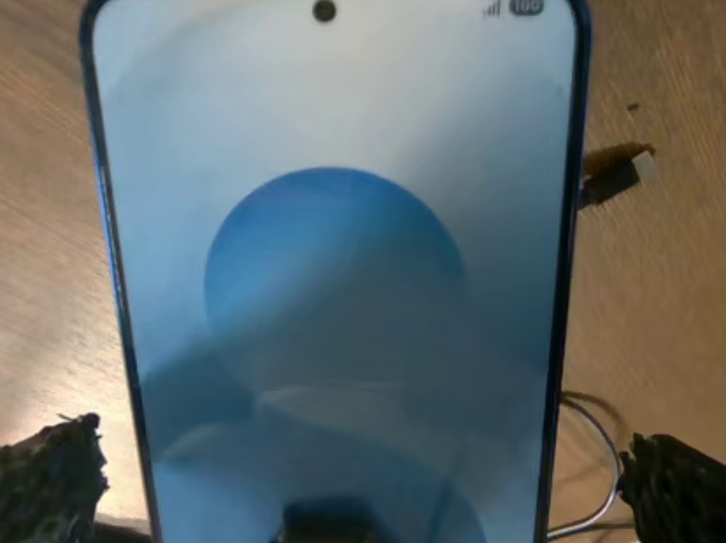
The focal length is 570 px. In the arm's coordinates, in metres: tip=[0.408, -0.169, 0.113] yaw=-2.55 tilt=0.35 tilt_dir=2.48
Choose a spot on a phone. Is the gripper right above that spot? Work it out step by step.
Phone: pixel (337, 111)
Spot straight below the gripper: (332, 95)
Error right in the image ≈ -0.001 m
Error up in the image ≈ 0.050 m (measured parallel to the ground, though from here the point appears below the landing spot)
Image right, in the arm's axes = (cos(yaw), sin(yaw)) = (cos(-2.55), sin(-2.55)) = (-0.830, -0.558)
Image up, in the arm's axes = (-sin(yaw), cos(yaw)) = (0.558, -0.830)
Move = error right * image right + error up * image up = -0.001 * (-0.830, -0.558) + 0.050 * (0.558, -0.830) = (0.029, -0.041) m
Goal = tip + move = (0.408, -0.169) + (0.029, -0.041) = (0.437, -0.210) m
Distance to move = sqrt(0.029^2 + (-0.041)^2) = 0.050 m
Lined up (within 0.02 m)? 0.050 >= 0.02, so no
